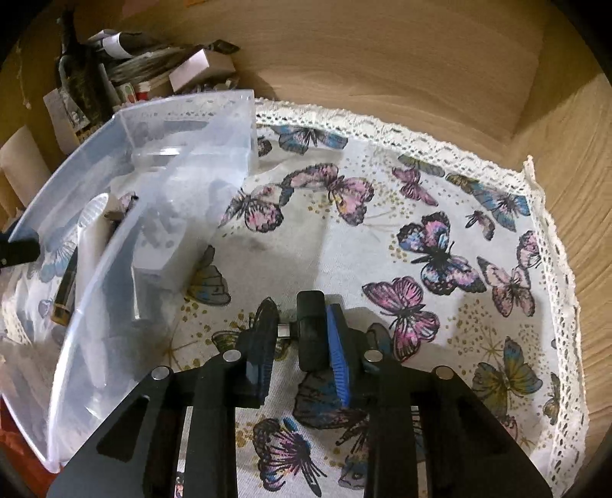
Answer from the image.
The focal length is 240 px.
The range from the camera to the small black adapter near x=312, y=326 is 12 cm.
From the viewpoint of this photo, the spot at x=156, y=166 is 22 cm away.
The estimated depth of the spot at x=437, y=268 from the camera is 15 cm.
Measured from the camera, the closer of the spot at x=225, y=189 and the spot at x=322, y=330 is the spot at x=322, y=330.
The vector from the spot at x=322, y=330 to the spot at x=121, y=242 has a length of 10 cm.
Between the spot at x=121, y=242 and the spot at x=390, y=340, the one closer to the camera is the spot at x=121, y=242.
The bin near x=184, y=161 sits 11 cm from the camera.
